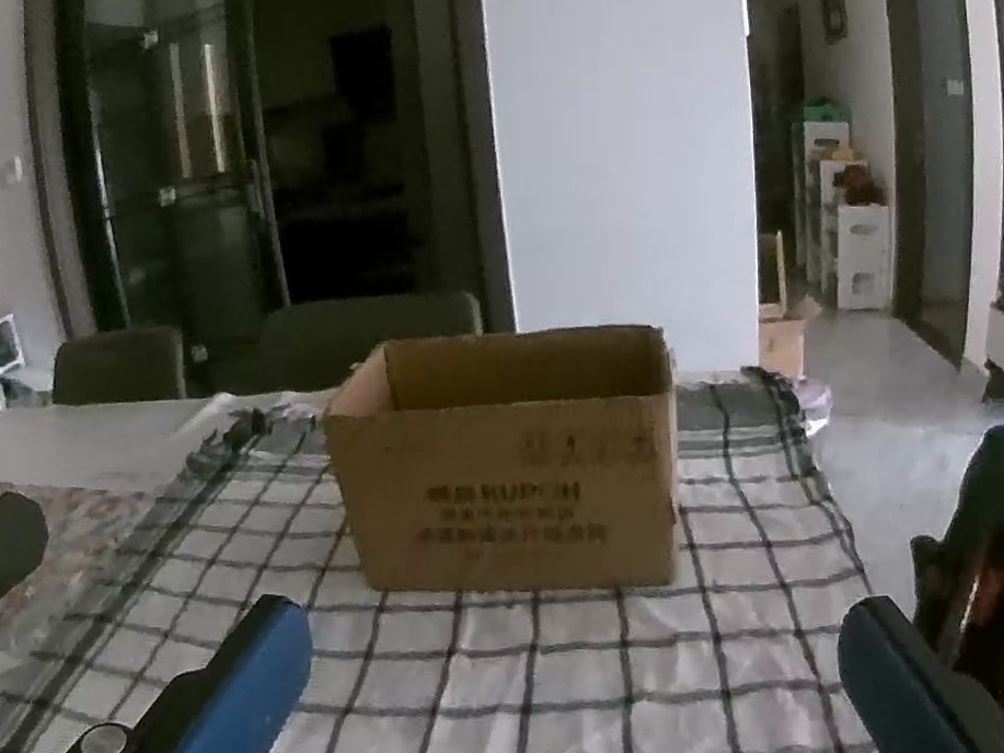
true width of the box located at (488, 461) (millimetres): 230
